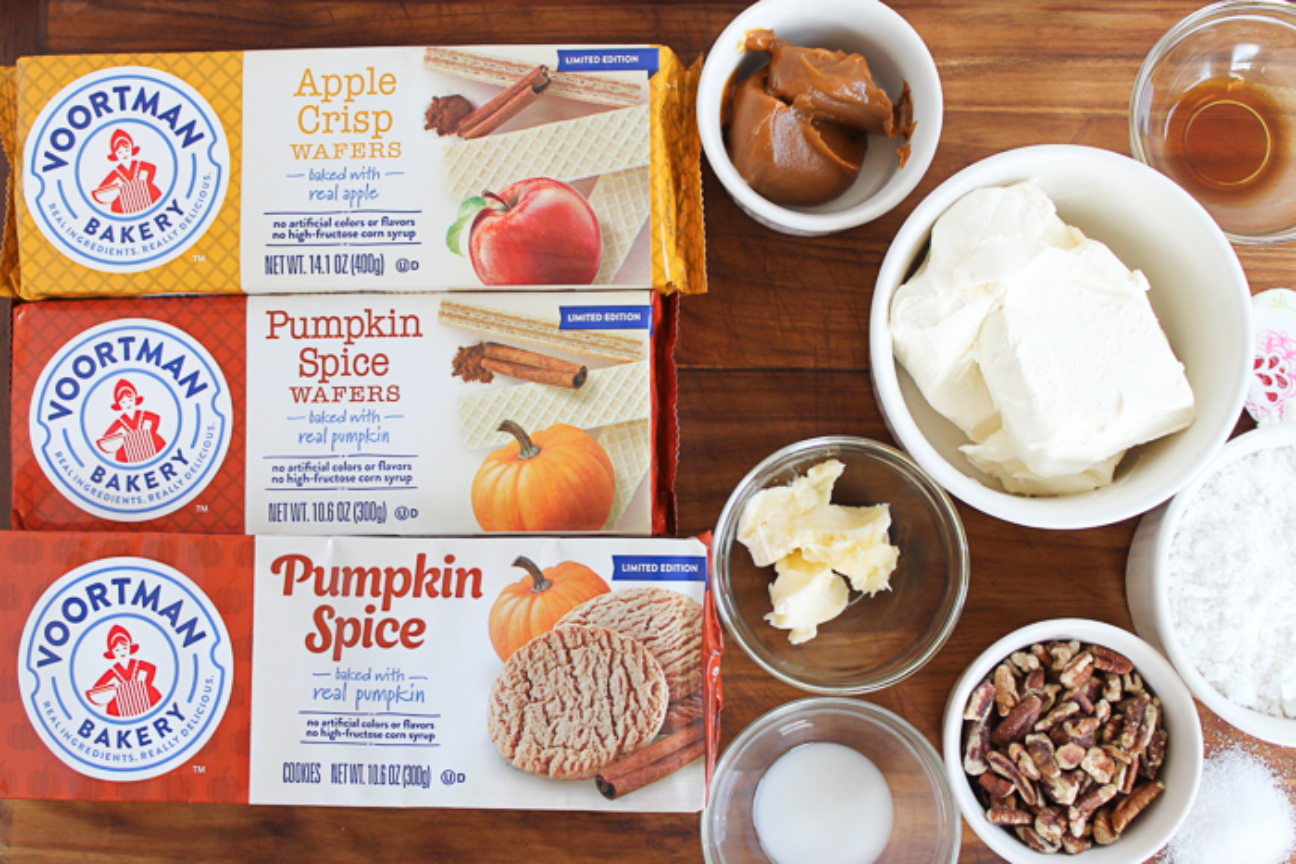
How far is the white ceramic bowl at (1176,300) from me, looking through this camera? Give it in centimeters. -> 39.1
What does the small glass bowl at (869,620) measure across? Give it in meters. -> 0.100
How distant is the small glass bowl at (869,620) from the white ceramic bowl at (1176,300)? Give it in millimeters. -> 165
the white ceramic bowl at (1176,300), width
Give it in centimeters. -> 13.2
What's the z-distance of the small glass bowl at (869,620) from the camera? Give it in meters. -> 0.435
